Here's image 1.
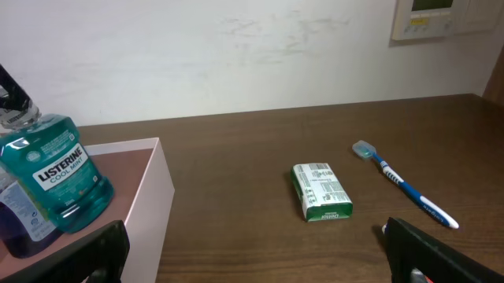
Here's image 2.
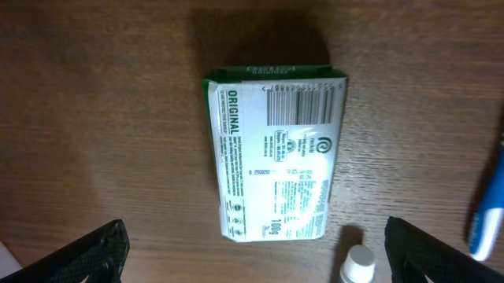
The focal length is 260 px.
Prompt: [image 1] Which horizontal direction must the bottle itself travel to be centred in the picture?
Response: right

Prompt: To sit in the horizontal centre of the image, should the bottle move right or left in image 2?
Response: left

